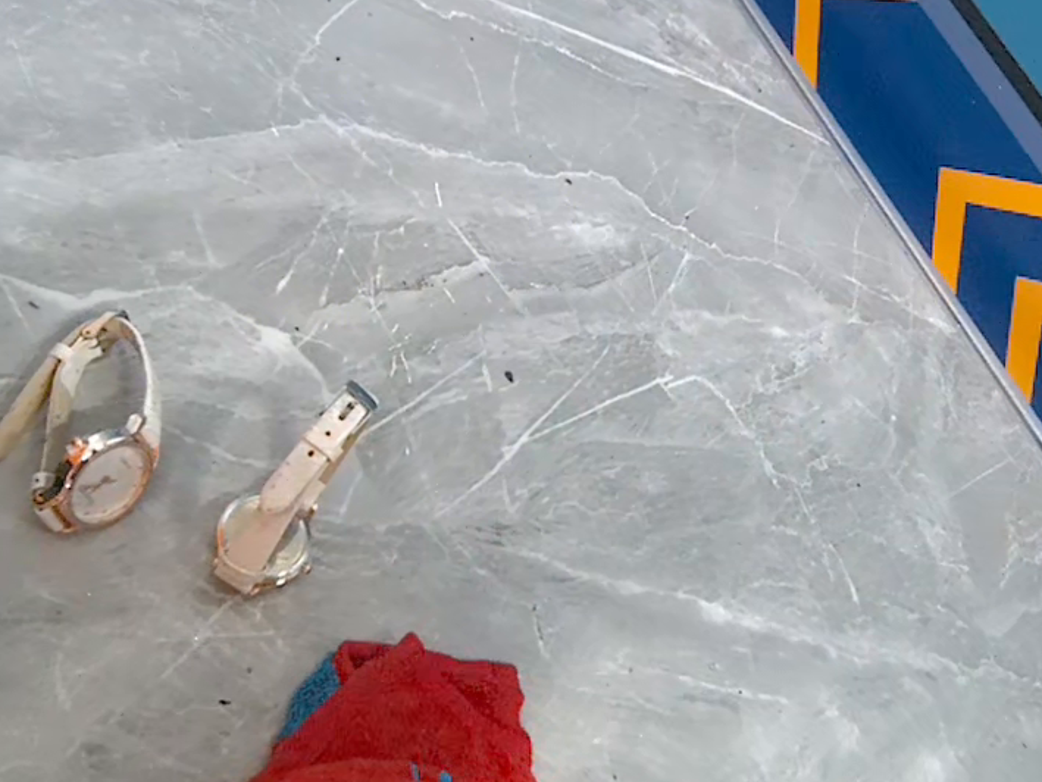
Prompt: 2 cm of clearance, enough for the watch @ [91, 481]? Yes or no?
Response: No

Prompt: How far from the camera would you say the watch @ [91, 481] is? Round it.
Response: Around 29 cm

